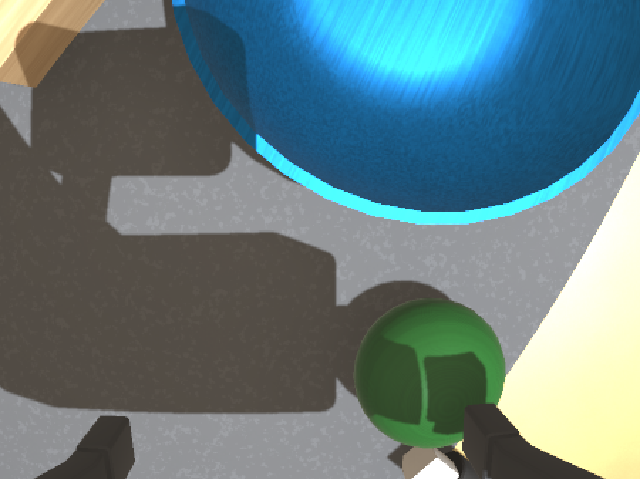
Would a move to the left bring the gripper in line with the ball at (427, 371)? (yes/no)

no

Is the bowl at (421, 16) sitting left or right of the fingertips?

right

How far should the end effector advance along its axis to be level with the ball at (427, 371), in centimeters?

0.8 cm

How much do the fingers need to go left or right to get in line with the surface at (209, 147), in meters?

left 0.025 m

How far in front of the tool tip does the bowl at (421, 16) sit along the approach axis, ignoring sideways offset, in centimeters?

3.8 cm

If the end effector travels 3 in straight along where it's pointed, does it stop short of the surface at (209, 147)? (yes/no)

no

